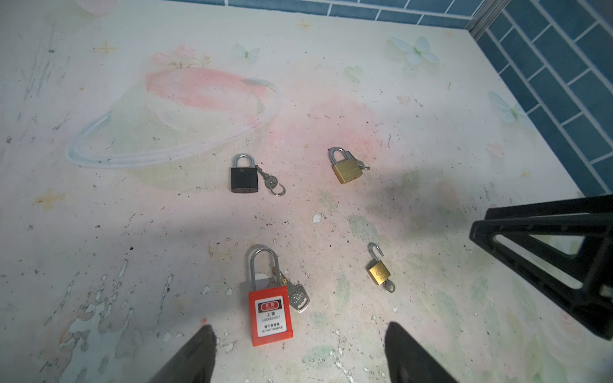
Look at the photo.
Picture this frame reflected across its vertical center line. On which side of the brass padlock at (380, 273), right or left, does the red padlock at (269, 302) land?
right
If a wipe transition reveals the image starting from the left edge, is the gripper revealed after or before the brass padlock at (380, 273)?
before
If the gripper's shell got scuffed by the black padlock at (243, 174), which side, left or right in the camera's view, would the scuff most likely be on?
left
